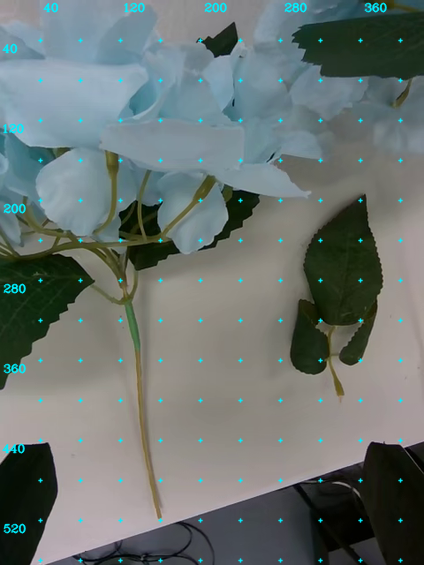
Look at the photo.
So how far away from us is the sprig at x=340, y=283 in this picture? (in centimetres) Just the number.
19.3
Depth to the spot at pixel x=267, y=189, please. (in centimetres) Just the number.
10.7
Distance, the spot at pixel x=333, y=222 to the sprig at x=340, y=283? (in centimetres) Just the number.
3.5
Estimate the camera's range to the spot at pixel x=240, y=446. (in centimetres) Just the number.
24.4
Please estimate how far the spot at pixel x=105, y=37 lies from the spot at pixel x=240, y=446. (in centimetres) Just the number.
24.2
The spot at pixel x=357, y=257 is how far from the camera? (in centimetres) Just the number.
19.5
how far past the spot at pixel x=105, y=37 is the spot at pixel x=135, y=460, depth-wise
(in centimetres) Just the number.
13.6
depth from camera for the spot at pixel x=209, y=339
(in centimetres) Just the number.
21.2
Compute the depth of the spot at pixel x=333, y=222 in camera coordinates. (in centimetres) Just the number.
19.7
